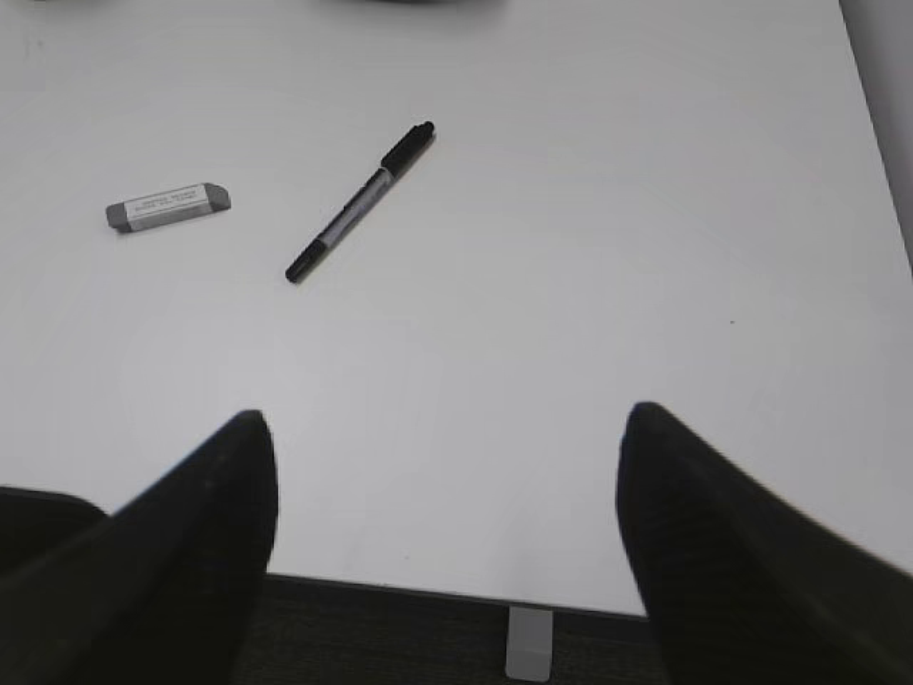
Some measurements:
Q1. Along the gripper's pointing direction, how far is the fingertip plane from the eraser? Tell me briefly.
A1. Around 291 mm to go.

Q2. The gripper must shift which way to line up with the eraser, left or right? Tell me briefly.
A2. Looks like left.

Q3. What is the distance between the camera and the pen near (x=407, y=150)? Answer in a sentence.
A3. The camera is 423 mm from the pen.

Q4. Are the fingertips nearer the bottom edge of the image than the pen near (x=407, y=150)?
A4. Yes.

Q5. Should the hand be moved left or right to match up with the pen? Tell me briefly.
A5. The pen? left.

